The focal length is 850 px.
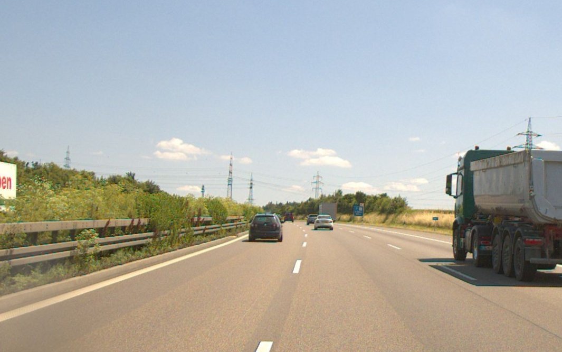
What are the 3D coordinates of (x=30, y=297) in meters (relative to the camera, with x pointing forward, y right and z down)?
(14.72, -4.20, 1.96)

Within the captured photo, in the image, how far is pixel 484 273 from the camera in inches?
861

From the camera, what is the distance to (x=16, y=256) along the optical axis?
15725 mm

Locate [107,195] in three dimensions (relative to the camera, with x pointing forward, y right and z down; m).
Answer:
(28.75, -5.71, 0.64)

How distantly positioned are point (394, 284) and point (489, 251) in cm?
700

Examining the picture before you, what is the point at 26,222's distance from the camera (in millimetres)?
17233

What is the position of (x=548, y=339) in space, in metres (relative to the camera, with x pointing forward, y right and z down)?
(10.16, 3.28, 1.90)

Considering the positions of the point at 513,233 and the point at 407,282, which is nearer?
the point at 407,282

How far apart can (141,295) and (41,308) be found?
97.5 inches

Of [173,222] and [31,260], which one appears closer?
[31,260]

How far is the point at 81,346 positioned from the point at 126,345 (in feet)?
1.61

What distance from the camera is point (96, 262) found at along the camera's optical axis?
65.8ft

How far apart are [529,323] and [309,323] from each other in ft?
10.2

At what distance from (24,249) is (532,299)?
931 cm

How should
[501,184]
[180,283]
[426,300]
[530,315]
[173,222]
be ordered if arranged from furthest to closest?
[173,222] > [501,184] > [180,283] > [426,300] > [530,315]

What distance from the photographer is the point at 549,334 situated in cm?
1065

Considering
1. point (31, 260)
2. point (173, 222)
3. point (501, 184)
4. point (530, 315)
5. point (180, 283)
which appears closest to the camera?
point (530, 315)

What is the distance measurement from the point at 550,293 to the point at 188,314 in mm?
7596

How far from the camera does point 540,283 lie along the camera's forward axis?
18766 mm

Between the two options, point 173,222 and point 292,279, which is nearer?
point 292,279

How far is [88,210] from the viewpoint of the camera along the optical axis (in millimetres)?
23479

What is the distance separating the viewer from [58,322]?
38.9 ft

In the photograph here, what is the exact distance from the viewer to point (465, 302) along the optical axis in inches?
578
